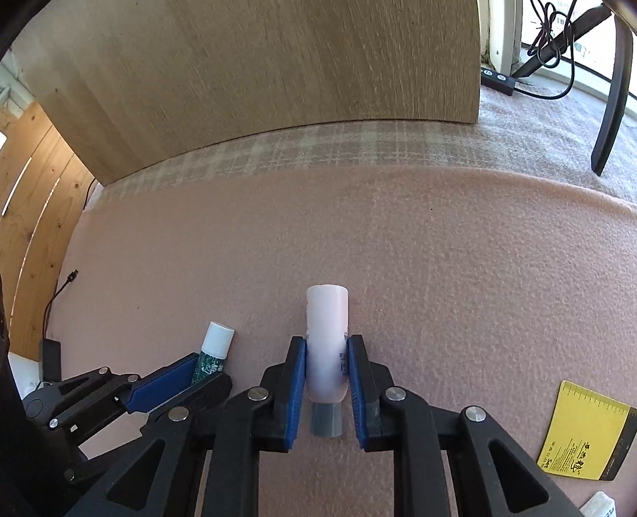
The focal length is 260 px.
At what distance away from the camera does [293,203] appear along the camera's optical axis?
0.17 m

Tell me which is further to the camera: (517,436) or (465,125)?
(465,125)

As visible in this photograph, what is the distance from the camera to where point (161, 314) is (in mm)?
176

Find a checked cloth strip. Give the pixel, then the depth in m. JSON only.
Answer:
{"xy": [325, 148], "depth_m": 0.185}

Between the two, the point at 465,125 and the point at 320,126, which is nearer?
the point at 465,125

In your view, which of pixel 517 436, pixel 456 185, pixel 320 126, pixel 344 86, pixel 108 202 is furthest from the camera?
pixel 108 202

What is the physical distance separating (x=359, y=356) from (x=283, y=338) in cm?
5.2

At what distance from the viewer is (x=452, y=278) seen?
12.1 cm

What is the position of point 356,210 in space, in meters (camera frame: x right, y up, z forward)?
(0.023, 0.029, 0.154)

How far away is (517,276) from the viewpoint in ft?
0.36

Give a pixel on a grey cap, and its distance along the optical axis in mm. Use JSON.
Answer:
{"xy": [326, 421], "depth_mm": 104}

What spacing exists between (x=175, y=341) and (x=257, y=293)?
77 millimetres

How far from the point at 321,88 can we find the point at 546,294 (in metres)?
0.20

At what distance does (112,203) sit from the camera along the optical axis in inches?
11.76

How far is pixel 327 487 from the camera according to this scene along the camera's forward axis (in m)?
0.10

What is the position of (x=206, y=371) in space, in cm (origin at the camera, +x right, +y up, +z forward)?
(-6.5, -6.4, 13.2)

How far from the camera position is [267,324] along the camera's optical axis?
5.65 inches

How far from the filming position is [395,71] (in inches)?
5.60

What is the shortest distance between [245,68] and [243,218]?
12.4 centimetres
